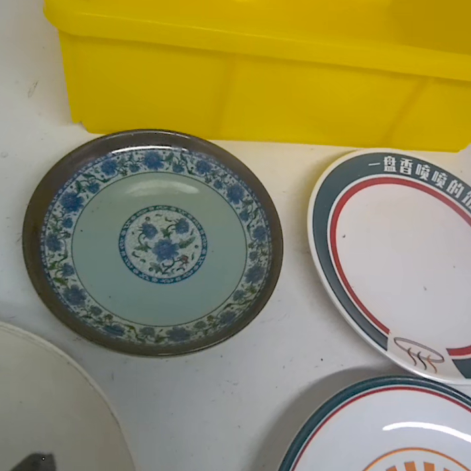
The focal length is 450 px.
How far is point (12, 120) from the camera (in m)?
0.30
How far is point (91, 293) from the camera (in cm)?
24.7
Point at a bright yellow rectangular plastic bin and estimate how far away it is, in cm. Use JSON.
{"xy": [265, 7], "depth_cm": 45.6}
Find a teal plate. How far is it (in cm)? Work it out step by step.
Position in the image: (150, 236)
Edge pixels: (22, 243), (281, 243)
Apparent size = 281 - 22 = 259 px
Actual size ~ 14.8 cm
Distance from the camera = focal length * actual size / apparent size = 450 * 14.8 / 259 = 25.7 cm
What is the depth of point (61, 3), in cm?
23.1
